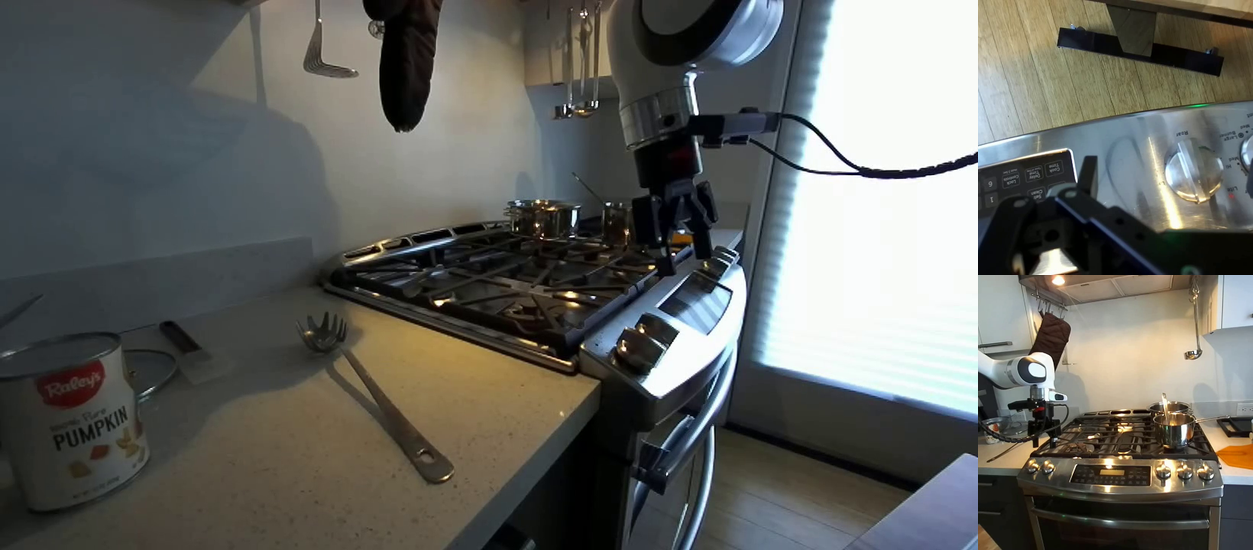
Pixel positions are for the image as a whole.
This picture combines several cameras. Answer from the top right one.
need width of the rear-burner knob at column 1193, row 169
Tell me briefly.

Somewhere near 2.0 inches.

